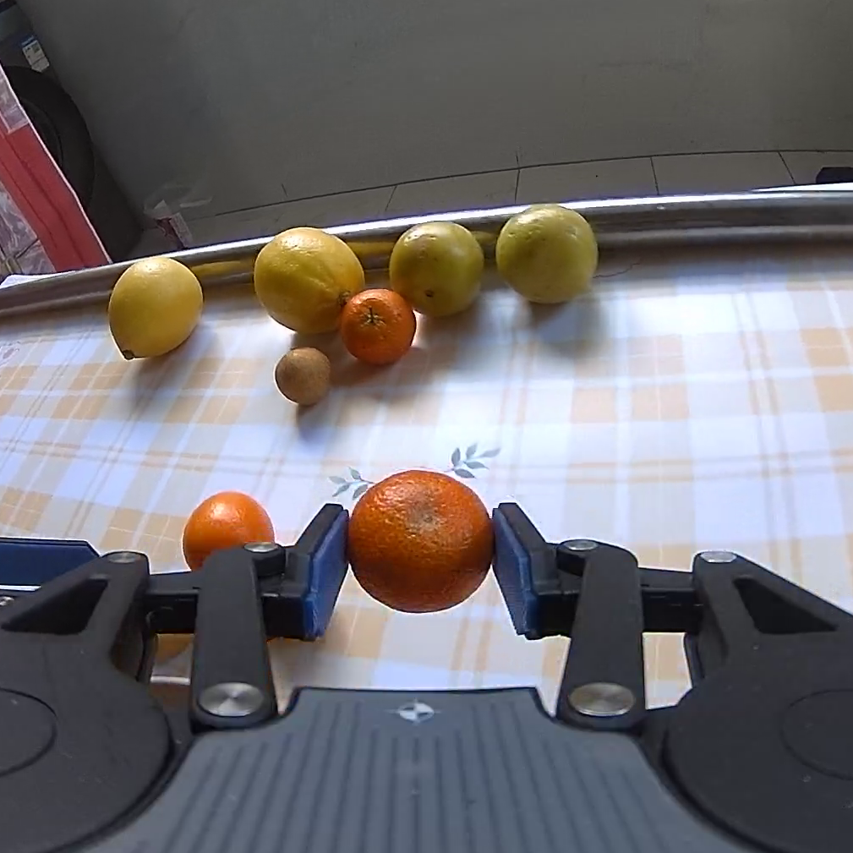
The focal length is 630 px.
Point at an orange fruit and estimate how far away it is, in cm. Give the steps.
Position in the image: (422, 543)
Edges: (420, 471), (420, 611)
Size in the image = 611 - 471 = 140 px
Actual size ≈ 3.0 cm
Distance from the camera = focal length * actual size / size in the image = 630 * 3.0 / 140 = 13.5 cm
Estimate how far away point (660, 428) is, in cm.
23.3
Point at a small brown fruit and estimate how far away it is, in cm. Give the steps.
Position in the image: (304, 371)
Edges: (302, 347), (302, 405)
Size in the image = 405 - 347 = 58 px
Actual size ≈ 2.6 cm
Distance from the camera = focal length * actual size / size in the image = 630 * 2.6 / 58 = 28.2 cm
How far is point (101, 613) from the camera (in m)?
0.071
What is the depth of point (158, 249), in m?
1.566
